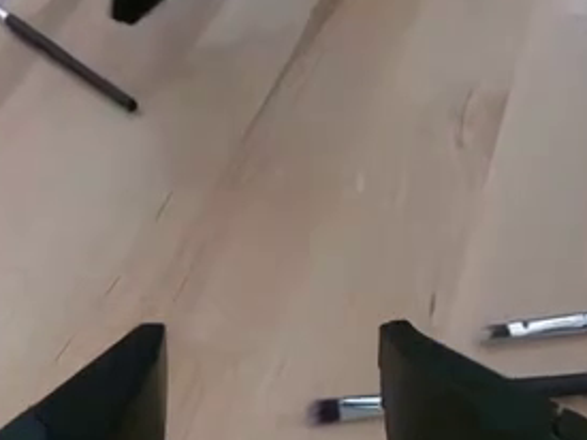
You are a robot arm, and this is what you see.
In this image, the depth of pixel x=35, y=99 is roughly 30cm.
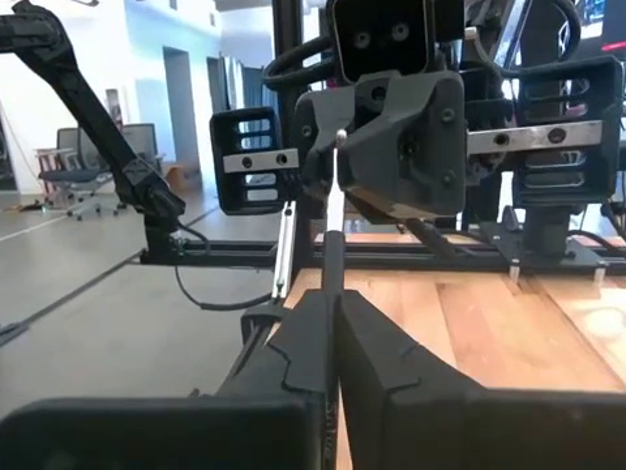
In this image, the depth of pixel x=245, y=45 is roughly 518cm.
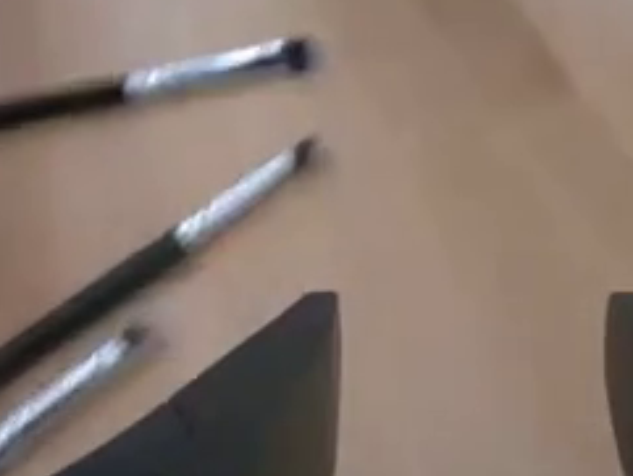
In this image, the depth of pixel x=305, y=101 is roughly 21cm.
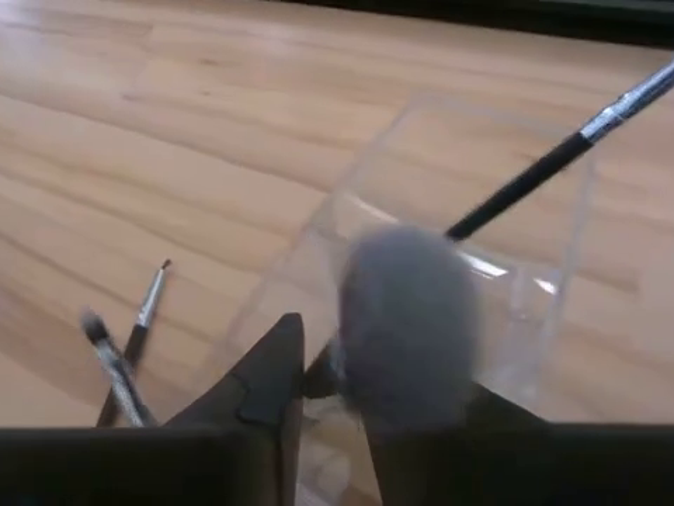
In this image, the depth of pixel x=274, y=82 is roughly 27cm.
